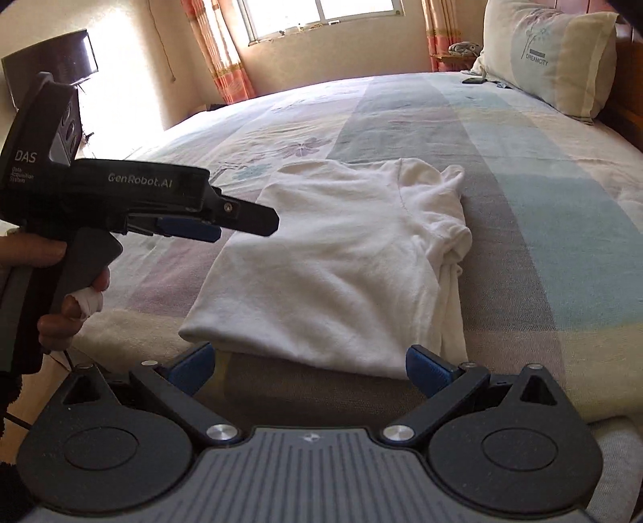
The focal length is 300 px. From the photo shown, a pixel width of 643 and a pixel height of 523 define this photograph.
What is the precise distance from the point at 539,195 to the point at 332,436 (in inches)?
13.30

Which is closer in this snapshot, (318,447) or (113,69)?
(318,447)

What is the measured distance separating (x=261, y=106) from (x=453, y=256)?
1120mm

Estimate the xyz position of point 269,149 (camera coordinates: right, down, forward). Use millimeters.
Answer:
(-83, -249, 551)

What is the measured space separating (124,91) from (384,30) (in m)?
2.074

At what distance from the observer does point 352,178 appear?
0.309 m

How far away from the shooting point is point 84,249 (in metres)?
0.137

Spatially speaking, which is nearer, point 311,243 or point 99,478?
point 99,478

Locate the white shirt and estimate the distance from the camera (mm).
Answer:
(354, 262), 214 mm

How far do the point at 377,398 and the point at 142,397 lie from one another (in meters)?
0.128

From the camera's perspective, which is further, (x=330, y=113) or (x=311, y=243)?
(x=330, y=113)

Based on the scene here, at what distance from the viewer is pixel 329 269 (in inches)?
8.61

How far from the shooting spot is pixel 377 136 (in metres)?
0.464

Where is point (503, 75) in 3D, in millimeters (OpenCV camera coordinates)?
(642, -671, 679)

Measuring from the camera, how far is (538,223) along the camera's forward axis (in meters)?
0.224

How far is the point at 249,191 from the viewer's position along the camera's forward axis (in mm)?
412

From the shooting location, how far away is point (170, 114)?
7.129 ft

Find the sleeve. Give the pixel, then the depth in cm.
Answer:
(449,225), 20.7 cm

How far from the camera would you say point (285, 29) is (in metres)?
1.923

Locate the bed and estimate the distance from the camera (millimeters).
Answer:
(522, 169), 298 millimeters
